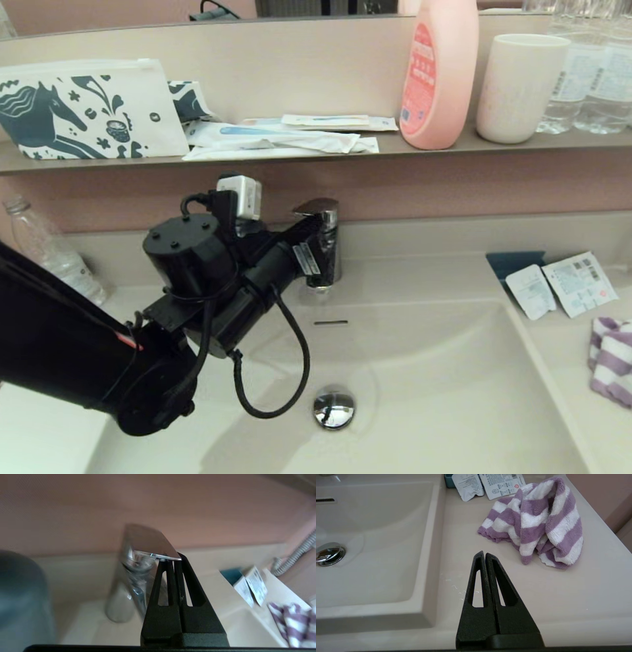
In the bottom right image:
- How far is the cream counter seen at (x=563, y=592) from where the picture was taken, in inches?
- I'd say 10.4 inches.
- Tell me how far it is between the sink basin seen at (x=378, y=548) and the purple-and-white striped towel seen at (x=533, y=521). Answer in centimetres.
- ~37.3 centimetres
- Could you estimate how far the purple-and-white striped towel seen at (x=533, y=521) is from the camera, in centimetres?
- The camera is 26.4 centimetres from the purple-and-white striped towel seen at (x=533, y=521).
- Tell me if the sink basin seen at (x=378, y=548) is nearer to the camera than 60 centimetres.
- Yep
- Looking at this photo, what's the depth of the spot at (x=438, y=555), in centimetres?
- Depth: 30.6 centimetres.
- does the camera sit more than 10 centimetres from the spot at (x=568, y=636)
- Yep
